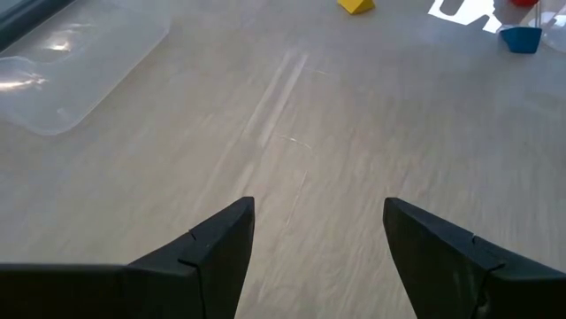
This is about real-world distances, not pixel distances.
- Measure how far the spot at pixel x=336, y=50 and the spot at pixel x=339, y=63 are from each other. No need to be exact.
- 2 cm.
- Is the spot at pixel x=428, y=304 nearer the camera than the spot at pixel x=269, y=28, or is it the reverse?
- The spot at pixel x=428, y=304.
- What distance separates the spot at pixel x=339, y=63 from the camera? No need to be exact.
- 31 cm.
